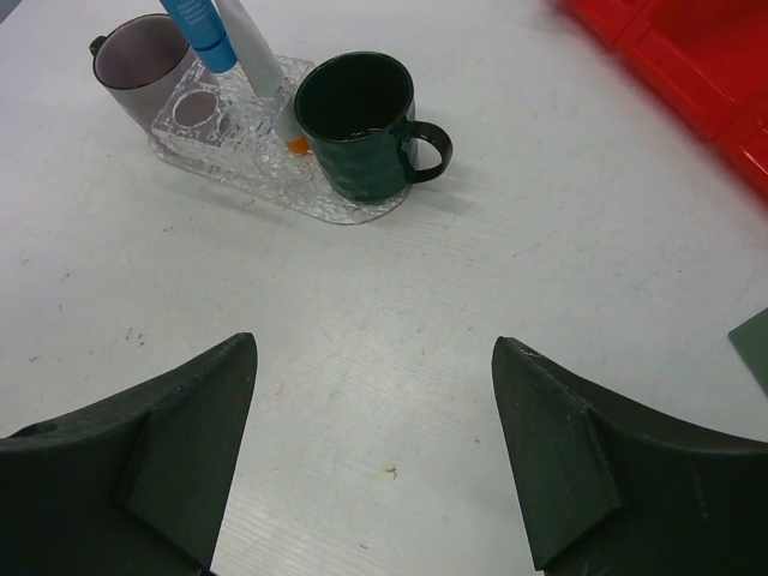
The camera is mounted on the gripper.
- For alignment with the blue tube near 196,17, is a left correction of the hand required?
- yes
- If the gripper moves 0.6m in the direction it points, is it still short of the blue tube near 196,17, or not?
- no
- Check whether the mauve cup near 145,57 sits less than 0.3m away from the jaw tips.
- no
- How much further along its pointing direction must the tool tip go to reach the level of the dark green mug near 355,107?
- 289mm forward.
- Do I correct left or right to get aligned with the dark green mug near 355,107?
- Left, no doubt.
